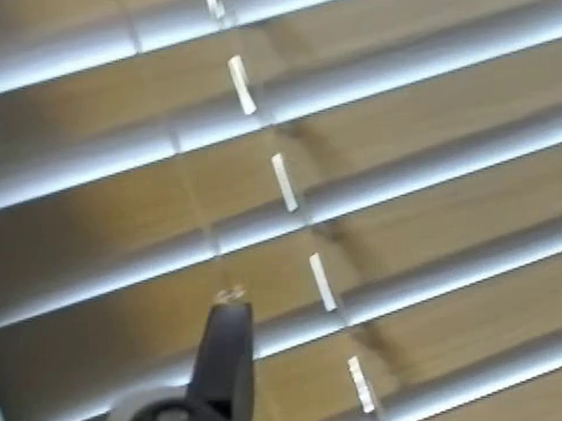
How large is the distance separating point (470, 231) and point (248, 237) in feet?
0.31

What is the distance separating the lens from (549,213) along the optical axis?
0.36 metres

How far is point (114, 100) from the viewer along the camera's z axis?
0.36 meters

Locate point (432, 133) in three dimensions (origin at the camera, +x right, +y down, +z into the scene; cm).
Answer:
(6.5, -3.3, 36.0)

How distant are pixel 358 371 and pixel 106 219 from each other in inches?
4.75

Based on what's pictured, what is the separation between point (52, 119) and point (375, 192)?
0.451 ft

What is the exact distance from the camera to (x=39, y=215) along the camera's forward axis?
1.152 ft

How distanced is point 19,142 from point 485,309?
0.673ft

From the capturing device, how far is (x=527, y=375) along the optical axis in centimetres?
34.7

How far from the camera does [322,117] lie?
1.180ft

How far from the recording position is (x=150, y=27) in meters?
0.36

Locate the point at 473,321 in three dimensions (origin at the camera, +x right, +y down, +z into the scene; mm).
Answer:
(81, 46, 350)

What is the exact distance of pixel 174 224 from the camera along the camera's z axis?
0.35 meters

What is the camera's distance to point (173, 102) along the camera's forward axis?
1.175 feet

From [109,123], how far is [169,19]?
0.05m

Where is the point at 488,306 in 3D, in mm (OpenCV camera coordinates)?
(87, 40, 351)

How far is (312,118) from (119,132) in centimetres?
8.1

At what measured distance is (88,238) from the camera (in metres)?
0.35
